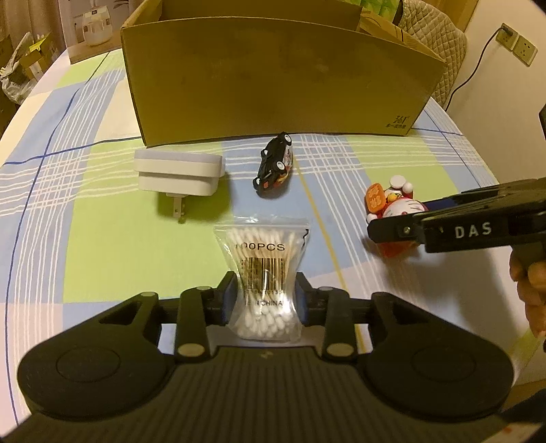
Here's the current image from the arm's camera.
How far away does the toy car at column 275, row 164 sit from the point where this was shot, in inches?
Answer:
Roughly 8 inches.
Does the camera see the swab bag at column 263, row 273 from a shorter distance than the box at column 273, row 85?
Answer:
yes
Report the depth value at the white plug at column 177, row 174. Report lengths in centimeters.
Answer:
It's 16 centimeters away.
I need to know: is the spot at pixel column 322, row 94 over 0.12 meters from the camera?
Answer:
yes
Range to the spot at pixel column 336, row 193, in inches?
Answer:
9 inches, roughly.
